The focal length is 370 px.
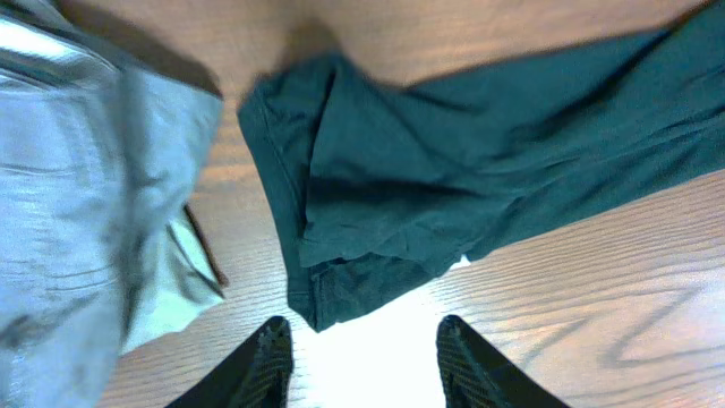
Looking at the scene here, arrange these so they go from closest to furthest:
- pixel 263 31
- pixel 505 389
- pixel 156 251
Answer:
pixel 505 389 < pixel 156 251 < pixel 263 31

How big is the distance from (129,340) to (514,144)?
321 mm

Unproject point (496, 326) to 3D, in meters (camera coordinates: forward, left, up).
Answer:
(0.315, -0.113, -0.105)

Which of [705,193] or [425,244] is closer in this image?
[425,244]

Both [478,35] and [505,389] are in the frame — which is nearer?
[505,389]

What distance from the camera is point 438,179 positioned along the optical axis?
28.7 cm

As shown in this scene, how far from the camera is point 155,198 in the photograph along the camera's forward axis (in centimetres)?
24.3

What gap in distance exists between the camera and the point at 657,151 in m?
0.309

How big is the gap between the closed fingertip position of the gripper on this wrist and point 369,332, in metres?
0.220

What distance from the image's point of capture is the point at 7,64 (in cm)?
19.5

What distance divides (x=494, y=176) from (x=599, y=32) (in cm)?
15.0

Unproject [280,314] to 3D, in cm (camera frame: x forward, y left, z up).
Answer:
(29.3, 6.8, -8.8)

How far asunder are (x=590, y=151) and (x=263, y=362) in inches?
12.47

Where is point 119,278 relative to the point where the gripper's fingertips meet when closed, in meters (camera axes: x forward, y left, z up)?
(0.113, 0.140, -0.009)

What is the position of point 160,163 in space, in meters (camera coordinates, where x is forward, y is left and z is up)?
(0.238, 0.134, 0.026)

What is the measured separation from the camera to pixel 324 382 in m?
0.303

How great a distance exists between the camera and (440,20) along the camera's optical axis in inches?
11.22

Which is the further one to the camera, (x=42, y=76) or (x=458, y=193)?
(x=458, y=193)

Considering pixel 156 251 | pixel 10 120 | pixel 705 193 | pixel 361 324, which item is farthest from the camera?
pixel 705 193

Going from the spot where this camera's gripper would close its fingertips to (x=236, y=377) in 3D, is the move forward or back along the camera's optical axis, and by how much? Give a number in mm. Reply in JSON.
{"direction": "back", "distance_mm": 33}

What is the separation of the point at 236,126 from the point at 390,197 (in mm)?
128

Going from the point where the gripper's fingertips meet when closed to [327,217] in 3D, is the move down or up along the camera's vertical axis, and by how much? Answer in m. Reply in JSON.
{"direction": "up", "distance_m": 0.025}

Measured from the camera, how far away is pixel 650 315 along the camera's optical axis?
332 millimetres

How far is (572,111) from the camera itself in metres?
0.300

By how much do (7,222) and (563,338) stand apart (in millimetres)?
403

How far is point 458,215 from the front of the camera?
0.279 metres

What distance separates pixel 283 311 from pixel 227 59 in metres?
0.197
